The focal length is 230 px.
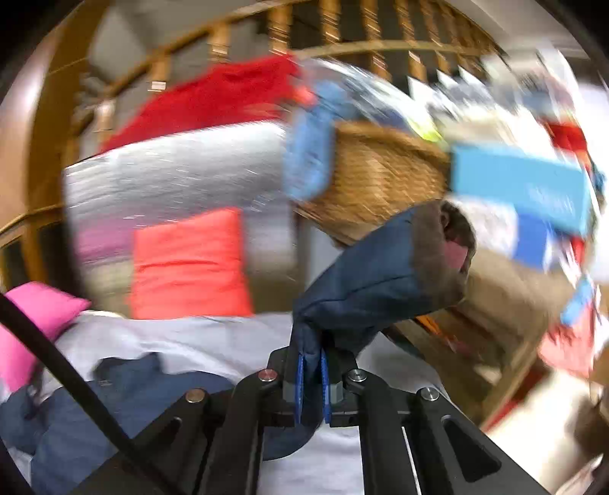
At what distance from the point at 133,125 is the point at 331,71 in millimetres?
722

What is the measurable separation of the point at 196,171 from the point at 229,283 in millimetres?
407

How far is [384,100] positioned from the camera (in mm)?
349

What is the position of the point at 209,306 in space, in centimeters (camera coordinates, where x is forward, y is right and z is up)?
(62.8, -28.4, -11.1)

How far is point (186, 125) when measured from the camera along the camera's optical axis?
24.63 inches

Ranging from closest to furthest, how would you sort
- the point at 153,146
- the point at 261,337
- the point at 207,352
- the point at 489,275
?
the point at 489,275, the point at 207,352, the point at 261,337, the point at 153,146

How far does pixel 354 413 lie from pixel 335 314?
0.039 meters

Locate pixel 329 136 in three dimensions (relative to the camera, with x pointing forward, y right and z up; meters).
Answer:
(0.410, 0.042, 0.261)

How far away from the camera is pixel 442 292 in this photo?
0.225ft

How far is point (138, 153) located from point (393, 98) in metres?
0.823

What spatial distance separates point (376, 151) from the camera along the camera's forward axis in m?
0.405

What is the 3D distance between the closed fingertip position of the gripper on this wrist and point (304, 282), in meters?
0.862

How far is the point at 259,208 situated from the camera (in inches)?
31.11

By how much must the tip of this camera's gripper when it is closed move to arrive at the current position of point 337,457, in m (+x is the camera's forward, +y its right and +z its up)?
(0.111, 0.039, -0.221)

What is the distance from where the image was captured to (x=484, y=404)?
0.335 m

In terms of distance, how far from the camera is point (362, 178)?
1.425 ft

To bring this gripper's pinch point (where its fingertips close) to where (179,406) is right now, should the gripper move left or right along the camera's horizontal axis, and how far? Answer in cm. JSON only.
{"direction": "left", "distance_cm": 4.4}

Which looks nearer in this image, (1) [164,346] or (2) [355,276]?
(2) [355,276]

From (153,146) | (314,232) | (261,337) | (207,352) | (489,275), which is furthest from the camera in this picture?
(314,232)

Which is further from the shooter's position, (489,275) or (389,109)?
(389,109)

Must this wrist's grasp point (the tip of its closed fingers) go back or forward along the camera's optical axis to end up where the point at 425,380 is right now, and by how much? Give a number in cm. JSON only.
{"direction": "forward", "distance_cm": 24.1}

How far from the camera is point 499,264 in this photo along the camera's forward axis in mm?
218

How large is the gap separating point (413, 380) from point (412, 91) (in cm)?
127.2

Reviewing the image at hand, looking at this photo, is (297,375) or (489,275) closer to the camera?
(297,375)

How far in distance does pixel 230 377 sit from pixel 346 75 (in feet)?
2.111

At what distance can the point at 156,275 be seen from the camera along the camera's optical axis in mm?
627

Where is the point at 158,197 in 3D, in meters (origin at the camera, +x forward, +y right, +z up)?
(0.684, -0.535, 0.253)
